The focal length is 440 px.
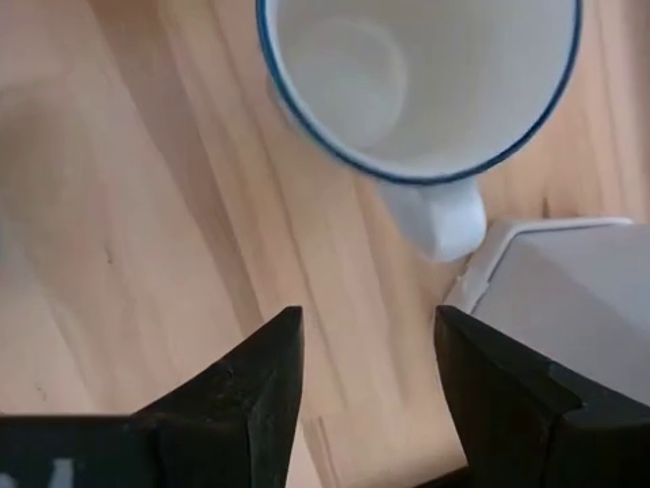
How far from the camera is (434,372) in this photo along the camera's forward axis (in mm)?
252

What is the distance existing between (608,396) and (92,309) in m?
0.215

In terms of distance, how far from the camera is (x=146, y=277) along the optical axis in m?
0.214

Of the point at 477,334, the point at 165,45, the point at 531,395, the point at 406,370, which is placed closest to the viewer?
the point at 531,395

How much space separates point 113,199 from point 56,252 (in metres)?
0.036

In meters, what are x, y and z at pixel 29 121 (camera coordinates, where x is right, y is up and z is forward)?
(-0.130, 0.054, 0.193)

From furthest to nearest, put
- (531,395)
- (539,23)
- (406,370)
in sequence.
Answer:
(406,370) → (539,23) → (531,395)

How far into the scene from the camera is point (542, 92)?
0.417 ft

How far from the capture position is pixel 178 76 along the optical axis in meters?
0.201

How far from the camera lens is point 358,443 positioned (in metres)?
0.252

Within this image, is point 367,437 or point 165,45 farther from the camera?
point 367,437

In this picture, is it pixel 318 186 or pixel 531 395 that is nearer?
pixel 531 395

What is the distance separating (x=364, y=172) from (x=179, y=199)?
124mm

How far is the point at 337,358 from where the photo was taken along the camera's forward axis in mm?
240

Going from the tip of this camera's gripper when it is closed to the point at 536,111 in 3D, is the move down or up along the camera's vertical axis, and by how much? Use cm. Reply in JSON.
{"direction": "up", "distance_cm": 5.7}

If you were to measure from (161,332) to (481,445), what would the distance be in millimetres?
178

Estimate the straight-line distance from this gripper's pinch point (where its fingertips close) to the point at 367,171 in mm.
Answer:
39

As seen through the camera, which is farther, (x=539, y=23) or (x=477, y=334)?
(x=539, y=23)

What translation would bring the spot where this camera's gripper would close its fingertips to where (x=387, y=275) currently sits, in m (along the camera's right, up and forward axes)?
(0.022, 0.002, 0.127)

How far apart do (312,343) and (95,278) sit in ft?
0.368

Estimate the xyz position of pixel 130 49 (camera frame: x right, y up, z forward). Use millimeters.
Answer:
(-86, 86, 196)

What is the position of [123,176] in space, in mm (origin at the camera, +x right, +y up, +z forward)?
(-93, 31, 204)

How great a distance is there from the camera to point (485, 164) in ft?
0.394

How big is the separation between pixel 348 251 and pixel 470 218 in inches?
4.06

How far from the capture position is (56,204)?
20.1 centimetres

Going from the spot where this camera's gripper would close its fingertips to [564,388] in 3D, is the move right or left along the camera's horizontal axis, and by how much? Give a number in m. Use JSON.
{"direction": "right", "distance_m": 0.023}

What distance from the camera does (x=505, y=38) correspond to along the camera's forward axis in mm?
148
